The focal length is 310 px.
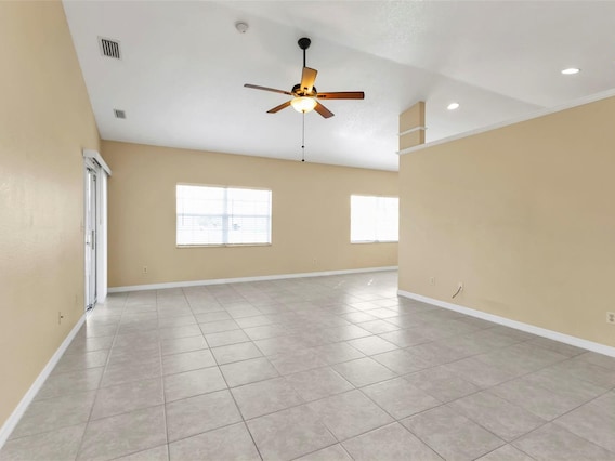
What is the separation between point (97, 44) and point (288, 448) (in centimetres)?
412

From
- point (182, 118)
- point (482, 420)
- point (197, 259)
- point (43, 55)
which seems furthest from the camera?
point (197, 259)

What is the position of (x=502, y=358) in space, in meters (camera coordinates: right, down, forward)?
(1.85, 1.21, 2.89)

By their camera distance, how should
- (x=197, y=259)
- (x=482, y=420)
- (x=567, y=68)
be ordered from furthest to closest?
(x=197, y=259) → (x=567, y=68) → (x=482, y=420)

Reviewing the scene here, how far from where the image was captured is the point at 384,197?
8.83 m

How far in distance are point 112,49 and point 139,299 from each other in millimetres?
3724

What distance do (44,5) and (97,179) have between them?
296 cm

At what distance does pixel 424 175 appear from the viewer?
497cm

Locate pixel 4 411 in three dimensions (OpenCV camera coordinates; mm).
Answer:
(-1746, 1047, 1803)

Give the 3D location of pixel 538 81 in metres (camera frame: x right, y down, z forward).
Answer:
(3.04, -1.96, 4.01)

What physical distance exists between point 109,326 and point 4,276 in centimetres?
229

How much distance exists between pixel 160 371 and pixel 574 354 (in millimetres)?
3885

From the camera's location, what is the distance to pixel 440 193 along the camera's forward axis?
4.72m

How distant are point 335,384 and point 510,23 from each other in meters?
3.69

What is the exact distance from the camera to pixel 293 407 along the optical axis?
2109 mm

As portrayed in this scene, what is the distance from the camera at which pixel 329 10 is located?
2.83 meters

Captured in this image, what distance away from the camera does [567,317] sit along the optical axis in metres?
3.26

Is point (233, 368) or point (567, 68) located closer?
point (233, 368)

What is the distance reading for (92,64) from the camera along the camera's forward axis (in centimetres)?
362

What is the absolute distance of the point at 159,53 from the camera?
3432 mm

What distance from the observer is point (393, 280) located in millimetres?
7074

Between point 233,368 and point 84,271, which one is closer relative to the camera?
point 233,368

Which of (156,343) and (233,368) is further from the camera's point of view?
(156,343)
